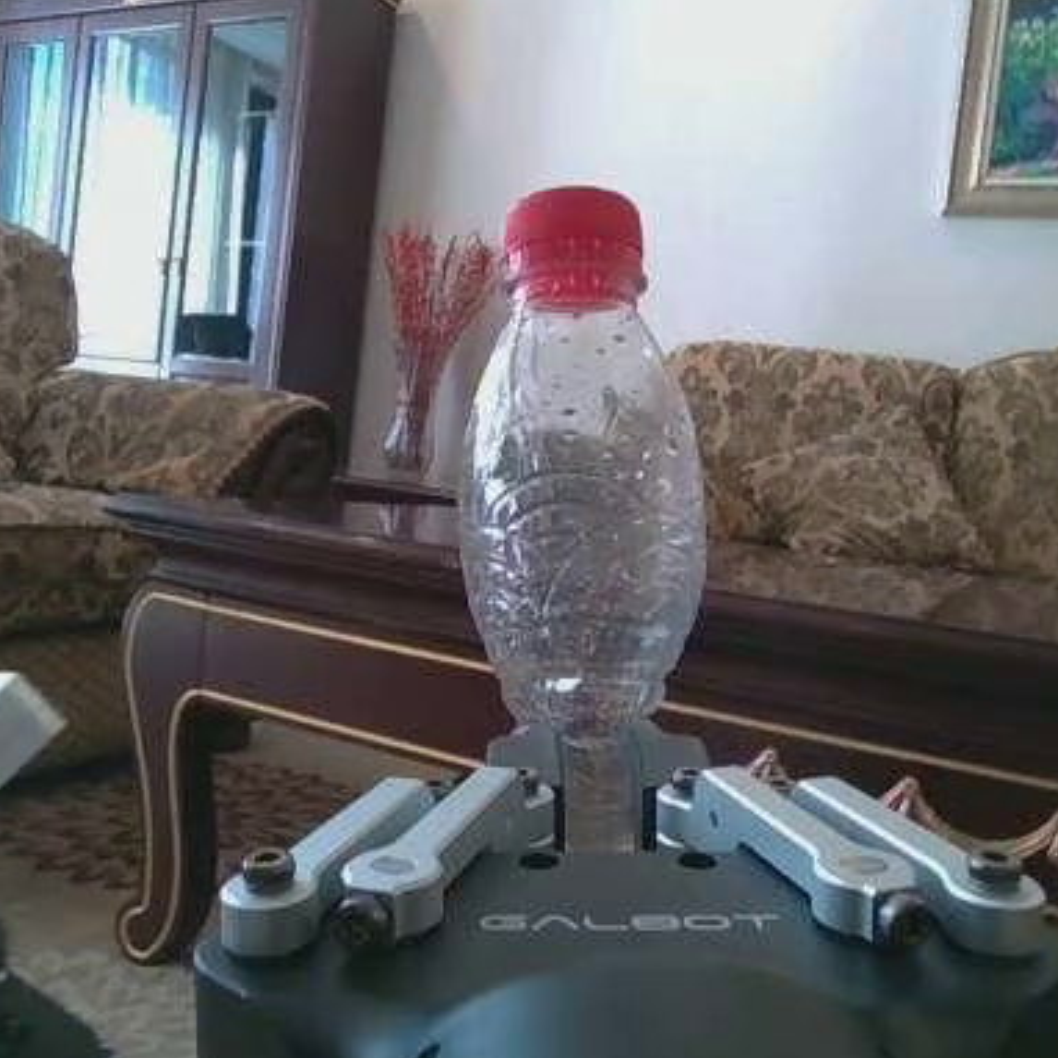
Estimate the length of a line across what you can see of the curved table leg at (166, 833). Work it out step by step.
Actual span ≈ 39.6 cm
Edge pixels: (164, 960), (171, 603)
Apparent span = √((171 − 164)² + (960 − 603)²) = 357 px
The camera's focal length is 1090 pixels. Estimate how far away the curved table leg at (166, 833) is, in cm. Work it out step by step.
Distance = focal length × actual span ÷ apparent span = 1090 × 39.6 ÷ 357 = 120.9 cm
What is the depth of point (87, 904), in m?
1.324
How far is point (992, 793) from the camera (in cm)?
80.7
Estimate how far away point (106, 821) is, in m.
1.597
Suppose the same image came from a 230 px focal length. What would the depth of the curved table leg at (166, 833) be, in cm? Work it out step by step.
Distance = focal length × actual span ÷ apparent span = 230 × 39.6 ÷ 357 = 25.5 cm
